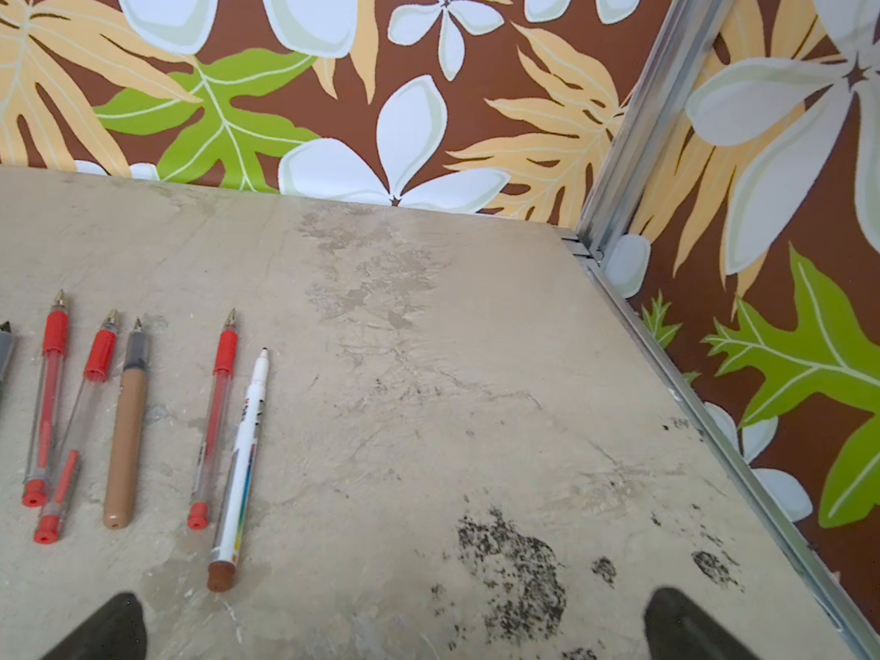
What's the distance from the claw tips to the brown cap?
Around 12.5 centimetres to the brown cap.

